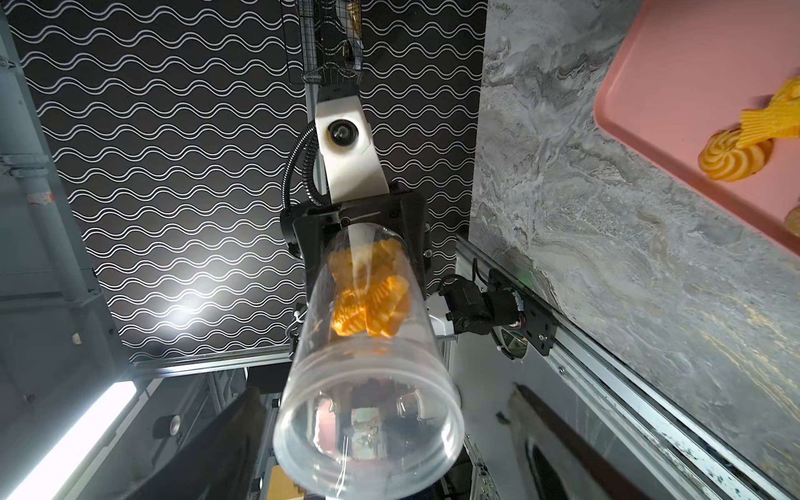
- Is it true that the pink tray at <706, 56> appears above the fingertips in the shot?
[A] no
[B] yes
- [B] yes
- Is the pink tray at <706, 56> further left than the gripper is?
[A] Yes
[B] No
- [B] No
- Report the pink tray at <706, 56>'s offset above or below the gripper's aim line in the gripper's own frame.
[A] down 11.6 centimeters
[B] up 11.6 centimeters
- [B] up 11.6 centimeters
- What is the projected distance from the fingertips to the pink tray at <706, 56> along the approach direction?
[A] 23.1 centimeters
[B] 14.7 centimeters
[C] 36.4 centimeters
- [A] 23.1 centimeters
